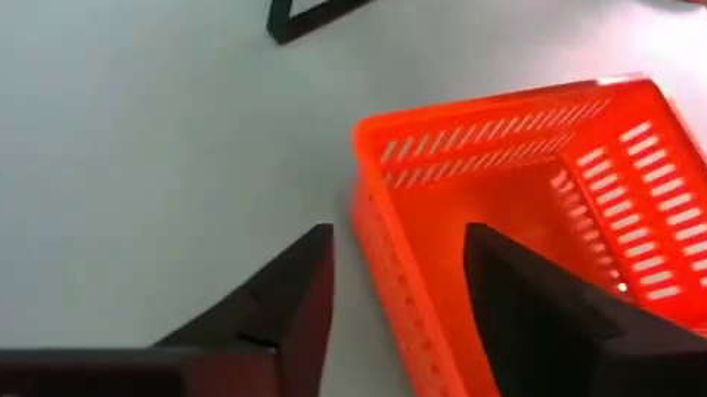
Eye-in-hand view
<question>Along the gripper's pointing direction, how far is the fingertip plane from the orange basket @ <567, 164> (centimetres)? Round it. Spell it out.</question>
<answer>fourteen centimetres</answer>
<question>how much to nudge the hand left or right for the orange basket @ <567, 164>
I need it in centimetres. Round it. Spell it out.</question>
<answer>right by nine centimetres</answer>
